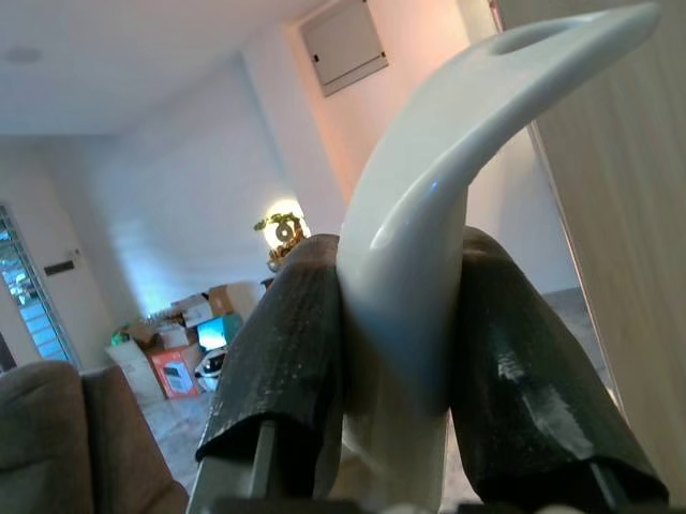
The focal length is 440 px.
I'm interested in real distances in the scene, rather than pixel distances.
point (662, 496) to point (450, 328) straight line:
2 in
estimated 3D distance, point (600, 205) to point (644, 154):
3 in
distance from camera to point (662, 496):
3 in
